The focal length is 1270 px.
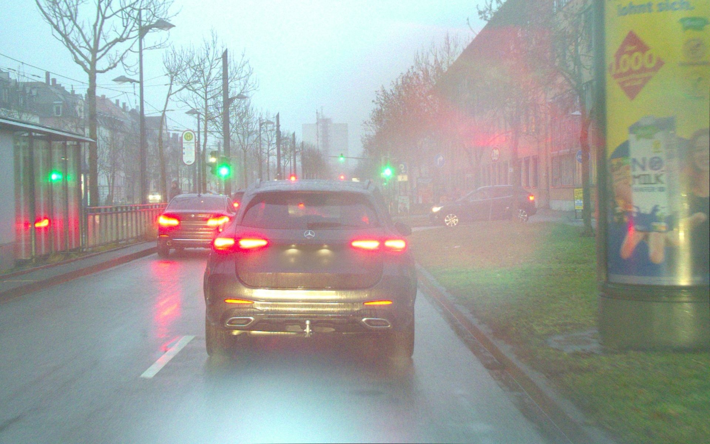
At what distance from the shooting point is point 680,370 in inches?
378

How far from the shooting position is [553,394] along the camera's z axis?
903 cm

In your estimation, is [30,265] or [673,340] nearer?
[673,340]

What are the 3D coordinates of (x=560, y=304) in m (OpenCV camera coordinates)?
(2.45, 1.02, 14.99)

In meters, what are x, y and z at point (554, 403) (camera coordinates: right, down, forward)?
(1.43, 1.31, 8.97)

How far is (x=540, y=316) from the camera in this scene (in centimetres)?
1386

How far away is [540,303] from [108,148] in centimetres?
1759

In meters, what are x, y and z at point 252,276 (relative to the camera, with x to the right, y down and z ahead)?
(-0.82, 0.48, 10.31)

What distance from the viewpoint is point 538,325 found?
12.7 meters

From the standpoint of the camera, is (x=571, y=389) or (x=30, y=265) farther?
(x=30, y=265)

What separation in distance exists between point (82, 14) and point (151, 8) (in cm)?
181

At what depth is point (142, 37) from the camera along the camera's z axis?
103 ft

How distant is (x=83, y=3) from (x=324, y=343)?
2319 centimetres

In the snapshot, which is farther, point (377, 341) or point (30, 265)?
point (30, 265)

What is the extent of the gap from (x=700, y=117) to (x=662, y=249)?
1.15 meters

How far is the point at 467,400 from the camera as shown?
10.1 metres

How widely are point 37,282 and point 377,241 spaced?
9973mm

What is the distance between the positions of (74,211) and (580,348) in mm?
17664

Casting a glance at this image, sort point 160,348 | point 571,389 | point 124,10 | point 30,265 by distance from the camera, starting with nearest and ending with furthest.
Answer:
1. point 571,389
2. point 160,348
3. point 30,265
4. point 124,10

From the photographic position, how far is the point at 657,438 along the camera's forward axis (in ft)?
22.9

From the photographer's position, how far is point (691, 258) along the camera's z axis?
10.7 meters

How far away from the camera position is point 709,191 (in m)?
10.7

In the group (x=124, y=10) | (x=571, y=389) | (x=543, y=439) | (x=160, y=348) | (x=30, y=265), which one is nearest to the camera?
(x=543, y=439)
